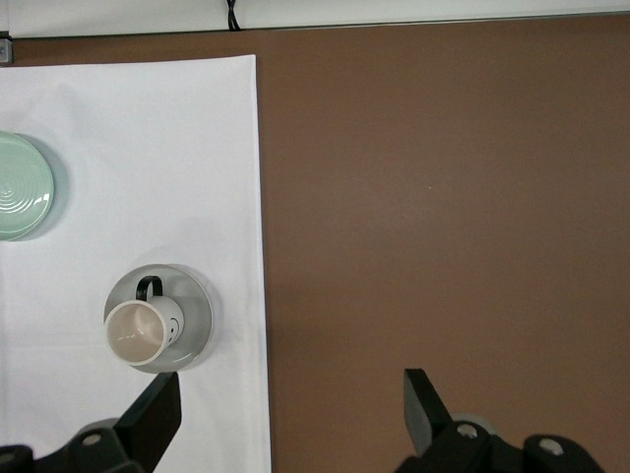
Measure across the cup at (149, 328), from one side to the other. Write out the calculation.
Real size ≈ 9.6 cm
Opposite edges: (123, 302), (167, 346)
Size in the image = √((167 - 123)² + (346 - 302)²) = 62 px
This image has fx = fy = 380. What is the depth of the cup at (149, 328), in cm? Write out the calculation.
Depth = focal length · real size / size in the image = 380 · 9.6 / 62 = 58.8 cm
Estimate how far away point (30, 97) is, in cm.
65.7
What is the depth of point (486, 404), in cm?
63.1
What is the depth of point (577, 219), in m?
0.626
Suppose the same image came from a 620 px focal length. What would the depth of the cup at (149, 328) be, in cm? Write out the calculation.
Depth = focal length · real size / size in the image = 620 · 9.6 / 62 = 96.0 cm
